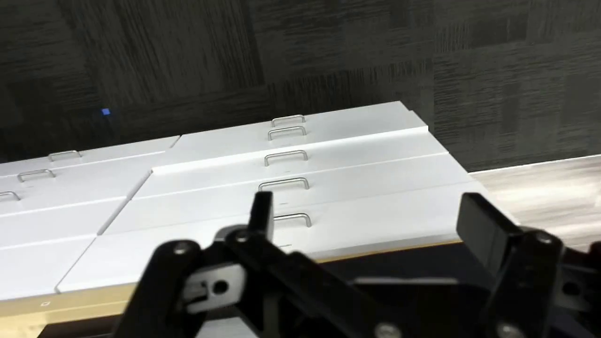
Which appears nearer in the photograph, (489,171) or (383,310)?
(383,310)

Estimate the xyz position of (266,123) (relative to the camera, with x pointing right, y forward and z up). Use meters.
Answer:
(-0.130, 1.244, 0.168)

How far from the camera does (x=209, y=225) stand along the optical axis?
704 millimetres

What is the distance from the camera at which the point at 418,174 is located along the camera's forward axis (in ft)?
2.465

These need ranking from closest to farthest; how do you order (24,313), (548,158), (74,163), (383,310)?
(383,310) < (24,313) < (74,163) < (548,158)

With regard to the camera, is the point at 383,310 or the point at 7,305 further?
the point at 7,305

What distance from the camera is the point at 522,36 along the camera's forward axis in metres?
1.244

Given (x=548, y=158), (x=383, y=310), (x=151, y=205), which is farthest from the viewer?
(x=548, y=158)

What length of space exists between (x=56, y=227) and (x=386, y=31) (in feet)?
3.796

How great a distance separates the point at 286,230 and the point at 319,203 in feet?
0.337

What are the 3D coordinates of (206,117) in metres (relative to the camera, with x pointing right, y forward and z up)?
(-0.384, 1.377, 0.210)

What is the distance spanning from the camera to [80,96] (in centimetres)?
133.3

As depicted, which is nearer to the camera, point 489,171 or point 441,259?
point 441,259

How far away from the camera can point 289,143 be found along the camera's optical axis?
1.020 meters

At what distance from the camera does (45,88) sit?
131.6 cm

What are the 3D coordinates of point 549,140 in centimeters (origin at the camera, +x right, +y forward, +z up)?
(102.6, 143.4, 12.3)

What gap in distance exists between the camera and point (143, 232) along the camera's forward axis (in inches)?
28.46

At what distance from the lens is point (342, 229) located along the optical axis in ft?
2.019

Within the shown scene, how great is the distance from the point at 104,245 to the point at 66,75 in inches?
36.25

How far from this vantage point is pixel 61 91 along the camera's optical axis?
132.5 cm

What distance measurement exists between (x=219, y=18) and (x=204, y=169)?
1.890 feet

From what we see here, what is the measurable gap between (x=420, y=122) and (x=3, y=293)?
1.027 metres

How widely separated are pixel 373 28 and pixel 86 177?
1.074 meters
